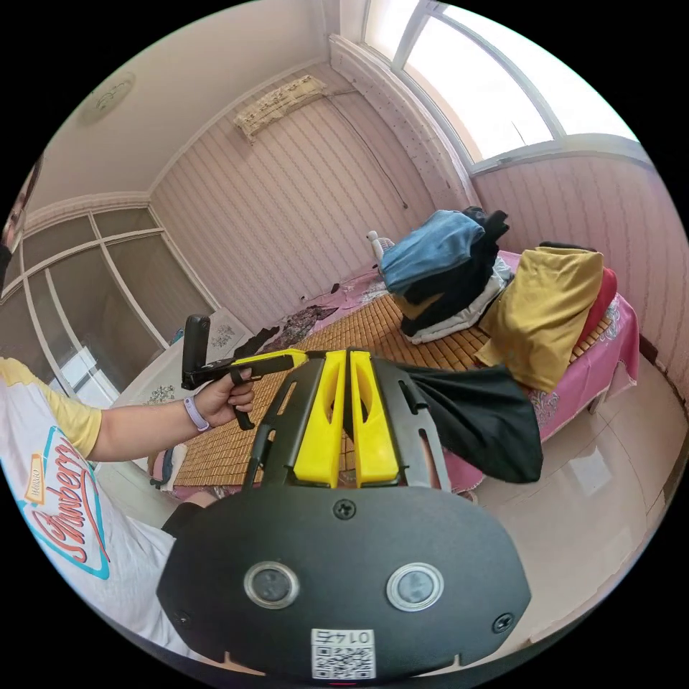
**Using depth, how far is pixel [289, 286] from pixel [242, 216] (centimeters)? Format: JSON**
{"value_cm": 88.0}

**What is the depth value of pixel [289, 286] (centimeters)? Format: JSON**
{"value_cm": 195.5}

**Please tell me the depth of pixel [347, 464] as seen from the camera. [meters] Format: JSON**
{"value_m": 0.356}

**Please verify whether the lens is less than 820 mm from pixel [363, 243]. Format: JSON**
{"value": false}

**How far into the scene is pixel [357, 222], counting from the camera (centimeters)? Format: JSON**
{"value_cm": 165.7}

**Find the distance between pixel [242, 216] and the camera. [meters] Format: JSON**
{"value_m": 1.570}

